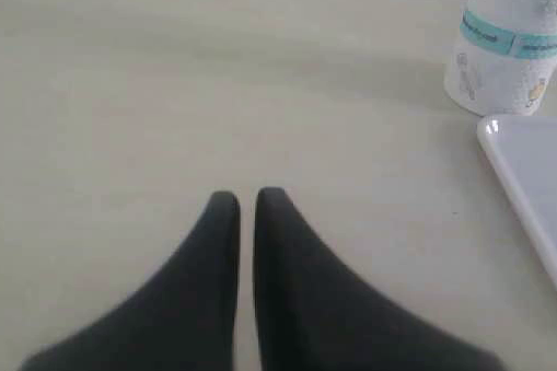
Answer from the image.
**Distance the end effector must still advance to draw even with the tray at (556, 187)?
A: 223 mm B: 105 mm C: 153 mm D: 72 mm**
A: 223 mm

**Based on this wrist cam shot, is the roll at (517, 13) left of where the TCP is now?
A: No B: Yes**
A: No

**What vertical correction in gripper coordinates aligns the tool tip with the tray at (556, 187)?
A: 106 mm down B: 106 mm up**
A: 106 mm down

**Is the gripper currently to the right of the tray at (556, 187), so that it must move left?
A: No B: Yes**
A: No

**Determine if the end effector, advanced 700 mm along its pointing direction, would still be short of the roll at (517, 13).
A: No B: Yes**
A: No

